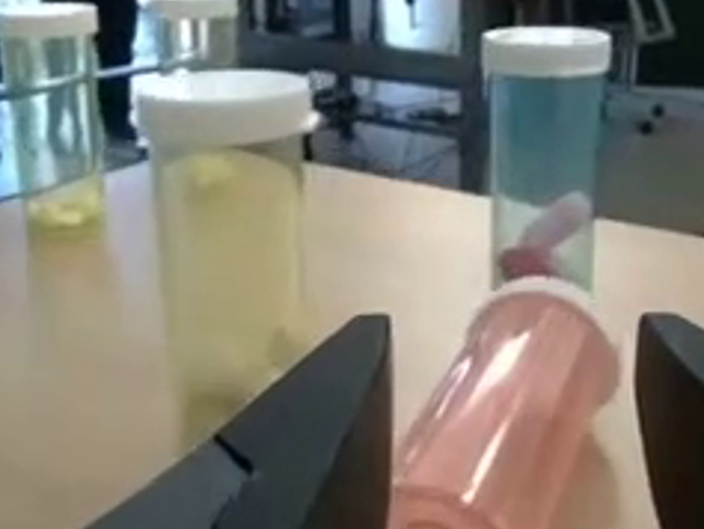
**How far away from the viewer does the pinkish-orange bottle seen at (491, 453) sit, in cm? Just the number.**
12.9

**Who is nearer to the camera, the spot at (253, 459) or the spot at (286, 340)?**
spot at (253, 459)

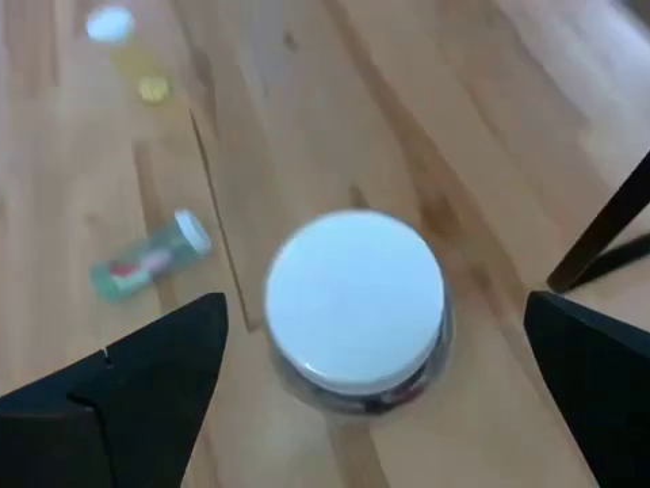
**How far away from the viewer does the white cap seen at (355, 298) sit, in cm? Just the number.**
12.8

**Who is nearer to the camera, the spot at (524, 334) or the spot at (6, 198)?**
spot at (524, 334)

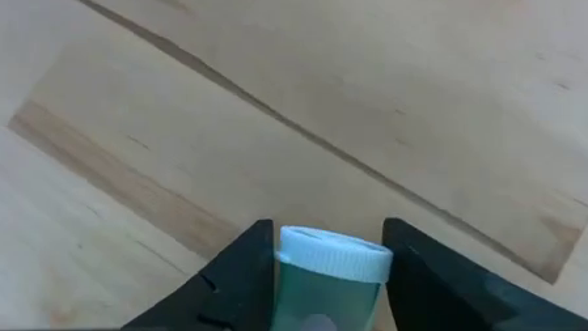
**How far away from the viewer does the white cap seen at (334, 255) sit, in cm? Just the number.**
9.0

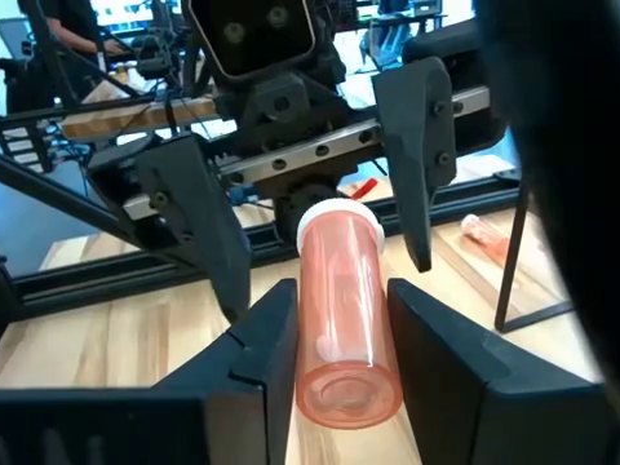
**How far away from the viewer does the pinkish-orange medicine bottle seen at (341, 317) sit, in cm? Just the number.**
8.8

